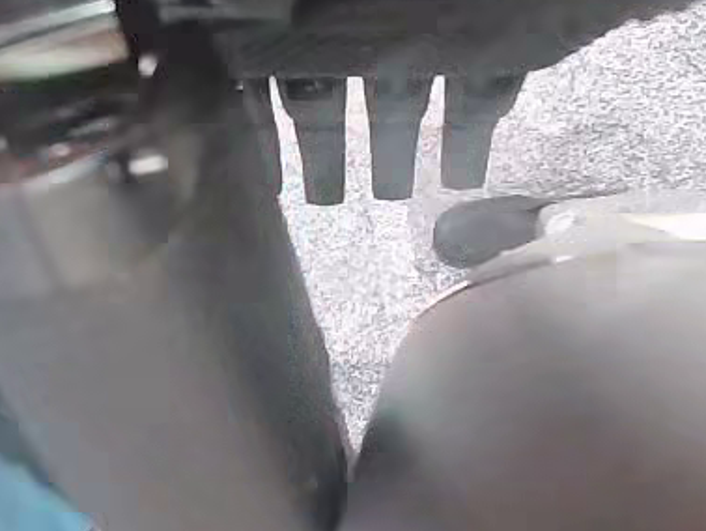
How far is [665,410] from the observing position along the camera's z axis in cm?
6.6

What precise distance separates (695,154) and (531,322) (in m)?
0.58

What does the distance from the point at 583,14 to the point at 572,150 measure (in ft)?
1.93

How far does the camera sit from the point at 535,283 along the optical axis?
0.11 m

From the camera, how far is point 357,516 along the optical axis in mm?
82

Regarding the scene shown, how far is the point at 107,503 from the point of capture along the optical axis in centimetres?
6.6

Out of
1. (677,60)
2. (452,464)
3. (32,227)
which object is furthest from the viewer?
(677,60)

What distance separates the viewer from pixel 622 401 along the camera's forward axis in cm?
7.0

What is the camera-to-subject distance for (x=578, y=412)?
0.07 meters

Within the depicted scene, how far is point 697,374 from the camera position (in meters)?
0.07

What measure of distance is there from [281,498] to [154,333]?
34 mm

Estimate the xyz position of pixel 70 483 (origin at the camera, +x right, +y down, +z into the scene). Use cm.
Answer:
(-3.2, 2.4, 6.4)

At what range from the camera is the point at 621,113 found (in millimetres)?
586

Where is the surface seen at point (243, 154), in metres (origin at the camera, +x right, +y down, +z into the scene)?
(-0.012, -0.012, 0.061)

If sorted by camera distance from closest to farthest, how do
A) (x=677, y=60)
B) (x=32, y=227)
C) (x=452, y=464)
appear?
(x=32, y=227)
(x=452, y=464)
(x=677, y=60)

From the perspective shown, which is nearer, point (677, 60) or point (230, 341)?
point (230, 341)

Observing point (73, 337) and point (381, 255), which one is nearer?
point (73, 337)

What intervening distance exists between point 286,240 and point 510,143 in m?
0.60

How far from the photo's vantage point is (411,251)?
2.015 feet

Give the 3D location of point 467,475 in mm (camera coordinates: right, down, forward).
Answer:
(14, 25, 70)

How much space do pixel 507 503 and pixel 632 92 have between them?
62.5 cm

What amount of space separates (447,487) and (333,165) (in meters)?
0.09

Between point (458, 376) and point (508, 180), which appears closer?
point (458, 376)
